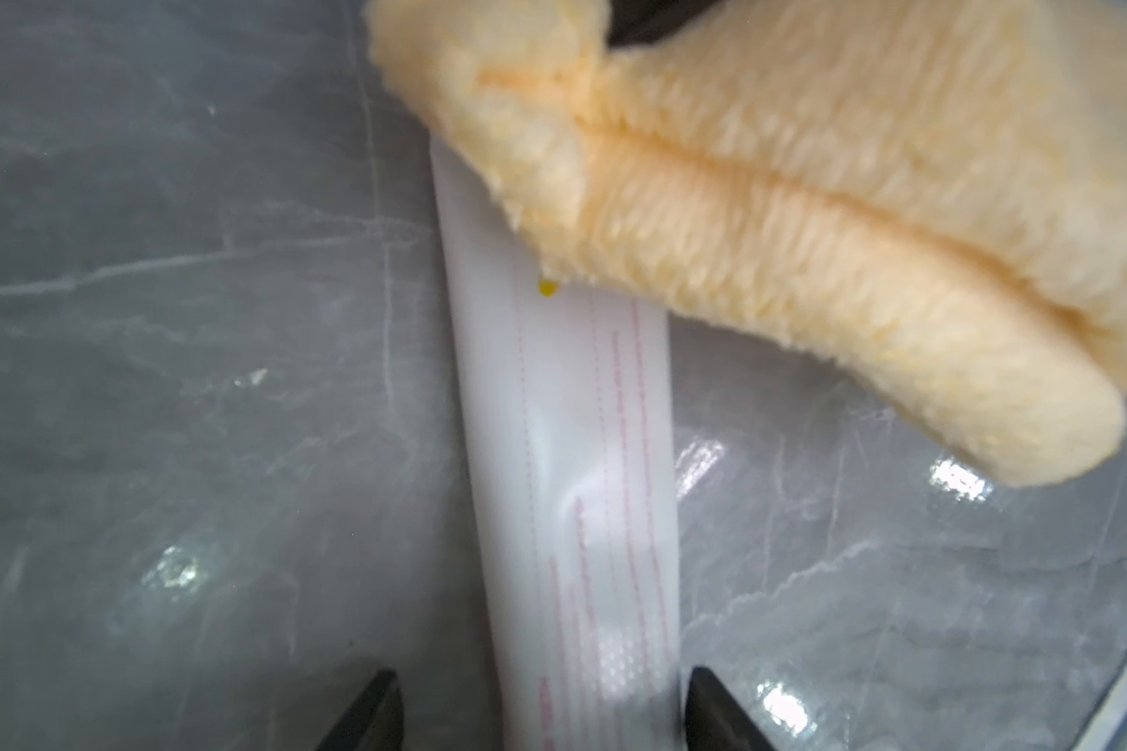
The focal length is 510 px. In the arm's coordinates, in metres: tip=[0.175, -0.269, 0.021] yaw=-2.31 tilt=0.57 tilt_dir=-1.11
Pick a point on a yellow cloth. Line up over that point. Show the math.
Yellow cloth: at (946, 175)
Spot straight below the gripper: (541, 674)
Error right in the picture: about 0.031 m
Error up in the picture: about 0.071 m
Picture right, in the arm's axes = (cos(yaw), sin(yaw)) = (cos(-2.31), sin(-2.31)) = (-0.674, -0.739)
Picture up, in the arm's axes = (-sin(yaw), cos(yaw)) = (0.739, -0.674)
Move = error right * picture right + error up * picture up = 0.031 * (-0.674, -0.739) + 0.071 * (0.739, -0.674) = (0.032, -0.071) m
New position = tip + move = (0.175, -0.269) + (0.032, -0.071) = (0.207, -0.340) m
Length of the move = sqrt(0.032^2 + (-0.071)^2) = 0.078 m
Lined up before the move (within 0.02 m)? 0.078 >= 0.02, so no
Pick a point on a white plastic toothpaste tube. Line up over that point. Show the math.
White plastic toothpaste tube: at (570, 429)
Spot straight below the gripper: (541, 674)
Error right in the picture: about 0.003 m
Error up in the picture: about 0.047 m
Picture right, in the arm's axes = (cos(yaw), sin(yaw)) = (cos(-2.31), sin(-2.31)) = (-0.674, -0.739)
Picture up, in the arm's axes = (-sin(yaw), cos(yaw)) = (0.739, -0.674)
Move = error right * picture right + error up * picture up = 0.003 * (-0.674, -0.739) + 0.047 * (0.739, -0.674) = (0.033, -0.034) m
New position = tip + move = (0.175, -0.269) + (0.033, -0.034) = (0.208, -0.303) m
Length of the move = sqrt(0.033^2 + (-0.034)^2) = 0.047 m
Lined up before the move (within 0.02 m)? 0.047 >= 0.02, so no
